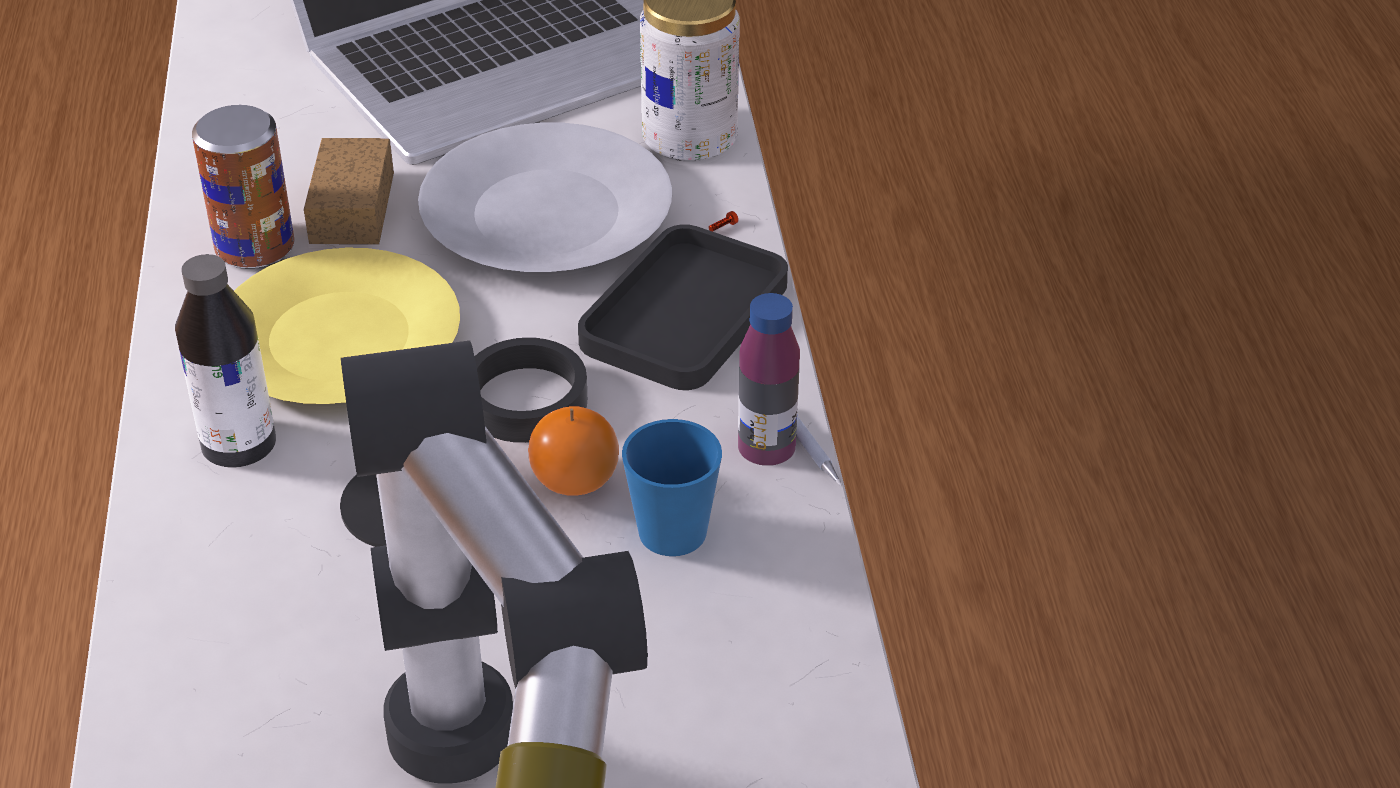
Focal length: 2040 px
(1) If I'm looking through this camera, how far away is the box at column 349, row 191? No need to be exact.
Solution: 1.7 meters
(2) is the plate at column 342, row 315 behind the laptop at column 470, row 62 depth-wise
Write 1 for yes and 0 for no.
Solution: 0
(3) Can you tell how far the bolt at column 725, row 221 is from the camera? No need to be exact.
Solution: 1.7 meters
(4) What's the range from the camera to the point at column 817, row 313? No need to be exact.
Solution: 2.8 meters
